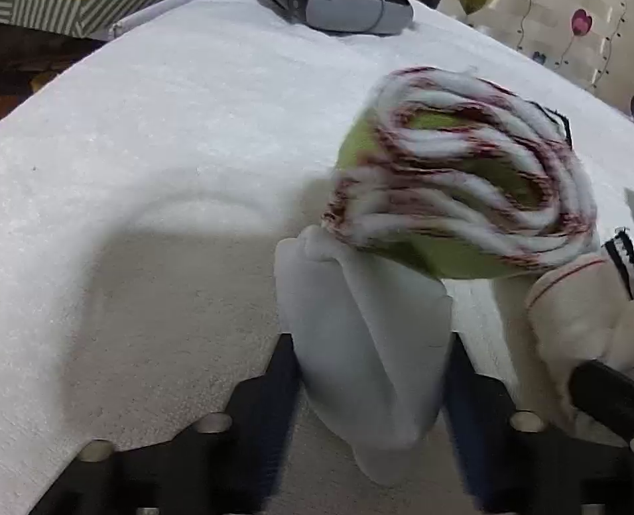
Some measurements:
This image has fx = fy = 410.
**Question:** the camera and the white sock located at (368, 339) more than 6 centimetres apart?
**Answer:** yep

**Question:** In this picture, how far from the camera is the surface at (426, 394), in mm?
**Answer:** 97 millimetres

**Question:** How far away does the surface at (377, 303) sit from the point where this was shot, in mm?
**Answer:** 96 millimetres

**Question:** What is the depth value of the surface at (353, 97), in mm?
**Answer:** 255 millimetres

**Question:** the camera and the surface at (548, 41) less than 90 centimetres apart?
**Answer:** yep

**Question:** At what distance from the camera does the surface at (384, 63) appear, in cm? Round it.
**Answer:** 30 centimetres

